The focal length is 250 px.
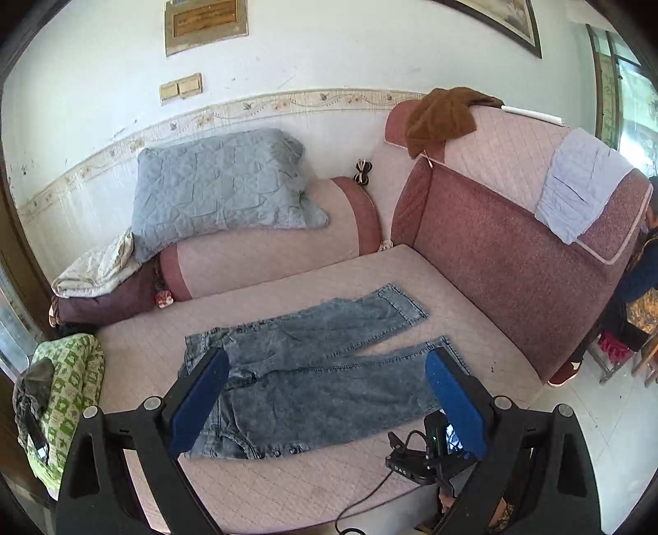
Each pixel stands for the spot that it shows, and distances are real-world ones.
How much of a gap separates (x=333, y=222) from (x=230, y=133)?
51.6cm

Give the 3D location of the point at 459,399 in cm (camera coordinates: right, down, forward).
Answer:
(4.9, 4.5, 7.7)

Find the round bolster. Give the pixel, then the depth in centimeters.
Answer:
[272, 243], 79.5 centimeters

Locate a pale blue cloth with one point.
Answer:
(580,181)

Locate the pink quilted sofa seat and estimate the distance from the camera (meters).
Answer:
(296, 486), 0.331 meters

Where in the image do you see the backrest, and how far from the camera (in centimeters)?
(506, 264), 56.6 centimeters

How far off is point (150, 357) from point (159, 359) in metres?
0.038

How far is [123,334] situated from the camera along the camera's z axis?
607mm

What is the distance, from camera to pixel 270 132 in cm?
78.0

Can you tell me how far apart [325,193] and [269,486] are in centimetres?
88.0

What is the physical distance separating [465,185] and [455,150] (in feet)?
0.403

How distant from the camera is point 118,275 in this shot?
0.612m

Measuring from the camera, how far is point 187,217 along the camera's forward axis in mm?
674

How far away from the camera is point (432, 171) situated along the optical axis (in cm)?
80.2

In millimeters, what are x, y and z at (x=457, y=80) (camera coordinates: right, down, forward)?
(669, -1019, 886)

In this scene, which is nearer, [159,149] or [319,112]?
[159,149]

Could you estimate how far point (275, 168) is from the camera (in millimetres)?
735

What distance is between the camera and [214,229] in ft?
2.414

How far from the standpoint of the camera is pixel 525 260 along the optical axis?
50.2 cm

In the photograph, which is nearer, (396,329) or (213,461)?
(213,461)

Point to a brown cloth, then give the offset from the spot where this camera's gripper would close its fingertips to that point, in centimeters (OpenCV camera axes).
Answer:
(444, 115), offset (32.6, -48.8, 42.2)

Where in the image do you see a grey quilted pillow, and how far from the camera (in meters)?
(222, 185), 0.698 meters

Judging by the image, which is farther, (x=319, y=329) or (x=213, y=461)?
(x=319, y=329)
